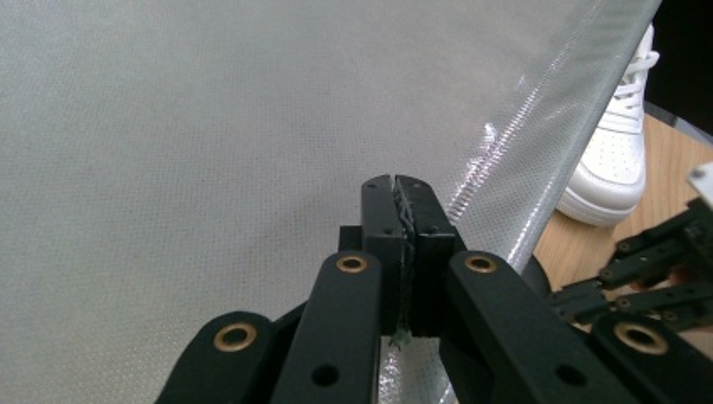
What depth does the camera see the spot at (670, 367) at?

5.1 cm

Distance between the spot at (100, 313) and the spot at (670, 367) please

14.2 cm

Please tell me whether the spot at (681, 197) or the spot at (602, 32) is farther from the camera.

the spot at (681, 197)

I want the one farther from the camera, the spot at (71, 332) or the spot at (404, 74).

the spot at (404, 74)

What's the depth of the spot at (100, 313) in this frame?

11.6 cm

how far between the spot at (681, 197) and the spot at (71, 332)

51.8 cm

